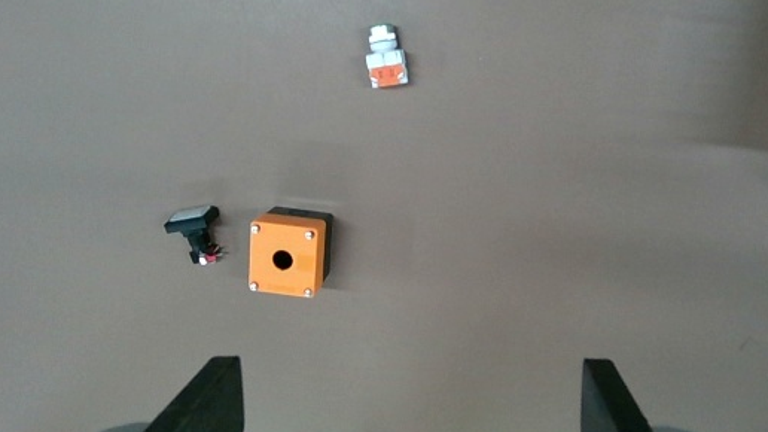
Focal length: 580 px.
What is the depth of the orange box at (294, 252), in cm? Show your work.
Real span ≈ 8.1 cm
Edges: (250, 249), (329, 255)
Span in pixels = √((329 − 250)² + (255 − 249)²) = 79 px
Depth = focal length × real span ÷ span in pixels = 580 × 8.1 ÷ 79 = 59.5 cm
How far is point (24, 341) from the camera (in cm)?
71.2
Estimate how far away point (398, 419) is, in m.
0.701
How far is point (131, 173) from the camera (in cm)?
66.0
